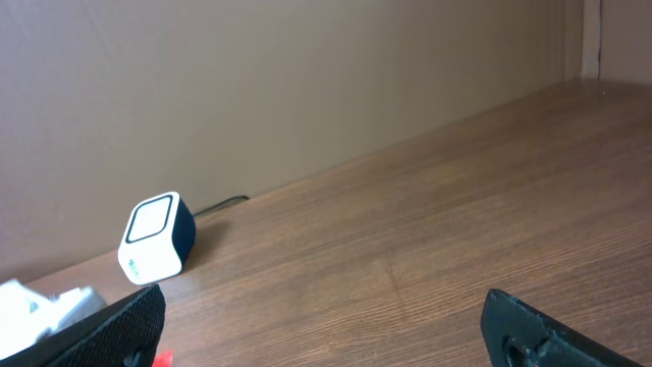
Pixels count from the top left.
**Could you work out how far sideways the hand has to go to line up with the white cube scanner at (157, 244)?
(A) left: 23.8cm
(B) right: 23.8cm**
(A) left: 23.8cm

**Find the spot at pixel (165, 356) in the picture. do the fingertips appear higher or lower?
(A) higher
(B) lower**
(A) higher

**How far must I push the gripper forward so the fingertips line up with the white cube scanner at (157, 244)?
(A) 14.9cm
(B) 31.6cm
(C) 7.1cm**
(B) 31.6cm

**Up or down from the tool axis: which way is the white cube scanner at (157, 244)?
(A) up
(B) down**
(B) down

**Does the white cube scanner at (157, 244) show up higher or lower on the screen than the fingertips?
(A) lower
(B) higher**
(B) higher

